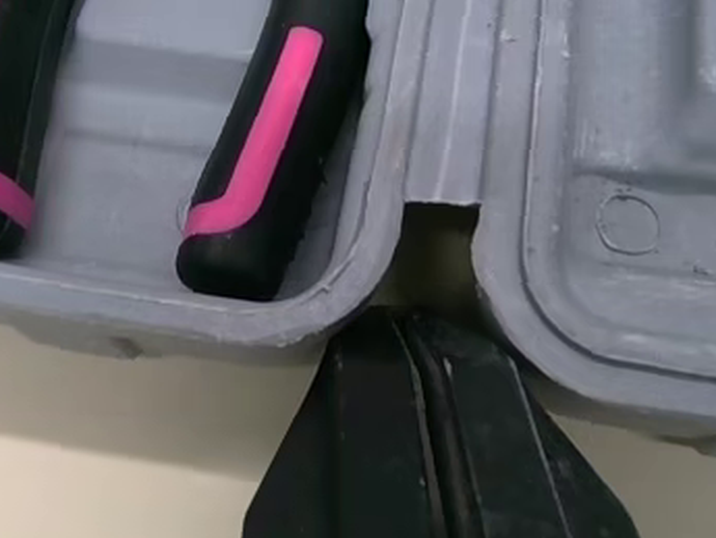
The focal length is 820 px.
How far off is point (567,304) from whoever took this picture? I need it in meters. 0.080 m
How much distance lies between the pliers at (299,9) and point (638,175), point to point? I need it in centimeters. 4.5 cm
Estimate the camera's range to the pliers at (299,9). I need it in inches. 3.8 in
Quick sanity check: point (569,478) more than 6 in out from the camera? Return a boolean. false
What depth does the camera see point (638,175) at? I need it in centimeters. 10.0 cm
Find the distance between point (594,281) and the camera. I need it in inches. 3.3 in
